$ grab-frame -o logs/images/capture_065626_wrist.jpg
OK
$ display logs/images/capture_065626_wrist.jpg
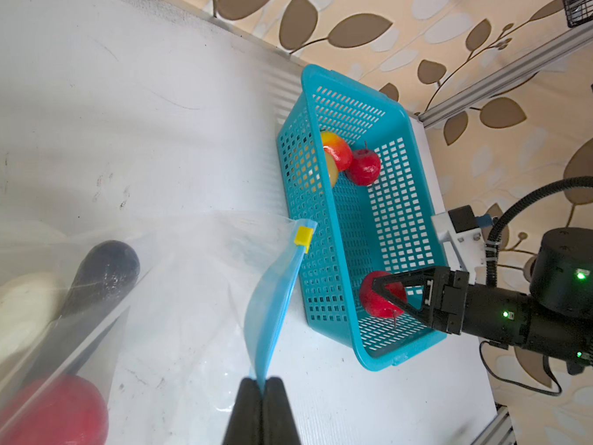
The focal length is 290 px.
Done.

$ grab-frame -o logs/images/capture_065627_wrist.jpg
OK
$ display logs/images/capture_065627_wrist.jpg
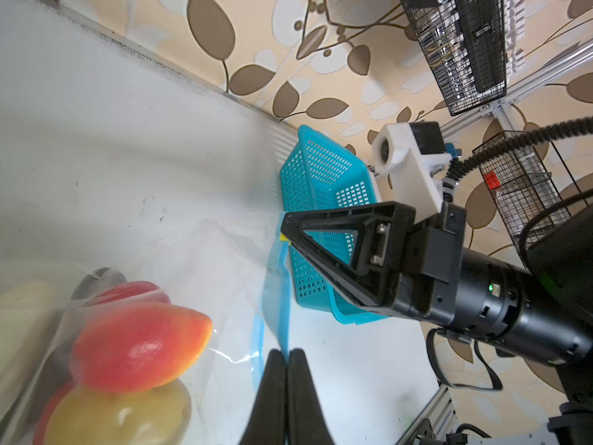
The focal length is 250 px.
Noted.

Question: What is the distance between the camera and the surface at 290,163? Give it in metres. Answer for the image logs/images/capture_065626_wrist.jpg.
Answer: 0.422m.

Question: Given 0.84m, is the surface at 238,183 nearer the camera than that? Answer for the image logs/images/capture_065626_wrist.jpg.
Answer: Yes.

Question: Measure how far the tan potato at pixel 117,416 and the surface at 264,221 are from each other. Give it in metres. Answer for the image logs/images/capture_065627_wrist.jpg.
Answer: 0.352m.

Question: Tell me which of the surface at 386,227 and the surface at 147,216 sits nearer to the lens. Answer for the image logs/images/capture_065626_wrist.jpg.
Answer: The surface at 147,216.

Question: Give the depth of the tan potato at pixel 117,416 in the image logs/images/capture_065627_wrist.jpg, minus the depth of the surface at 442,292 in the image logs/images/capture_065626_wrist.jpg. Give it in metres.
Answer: -0.195m.

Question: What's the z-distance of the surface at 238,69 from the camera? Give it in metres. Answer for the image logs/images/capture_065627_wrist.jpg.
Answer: 0.506m.

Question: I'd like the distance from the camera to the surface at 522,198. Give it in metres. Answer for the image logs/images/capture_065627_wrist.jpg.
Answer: 0.647m.

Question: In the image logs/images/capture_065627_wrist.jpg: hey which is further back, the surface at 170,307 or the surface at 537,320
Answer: The surface at 170,307.

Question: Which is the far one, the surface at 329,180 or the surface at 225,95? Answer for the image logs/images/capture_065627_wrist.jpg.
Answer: The surface at 329,180.

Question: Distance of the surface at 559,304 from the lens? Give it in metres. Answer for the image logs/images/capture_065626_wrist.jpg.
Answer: 0.282m.

